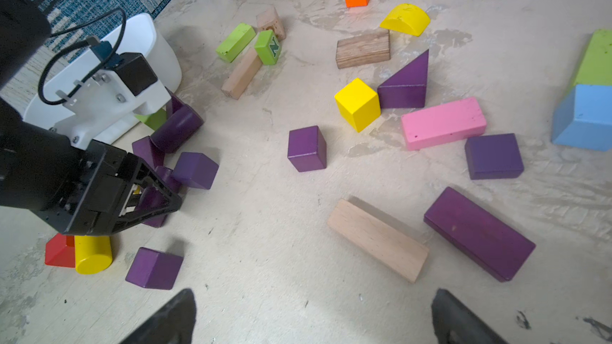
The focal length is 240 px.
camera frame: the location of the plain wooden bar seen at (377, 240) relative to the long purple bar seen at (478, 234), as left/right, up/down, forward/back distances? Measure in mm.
63 millimeters left, 9 millimeters down, 19 millimeters forward
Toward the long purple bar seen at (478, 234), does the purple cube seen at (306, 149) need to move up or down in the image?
Down
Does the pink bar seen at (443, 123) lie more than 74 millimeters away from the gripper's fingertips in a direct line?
Yep
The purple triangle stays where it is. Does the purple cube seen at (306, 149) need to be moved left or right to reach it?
Right
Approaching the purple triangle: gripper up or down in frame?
Up
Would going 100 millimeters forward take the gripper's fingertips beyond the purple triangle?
Nope
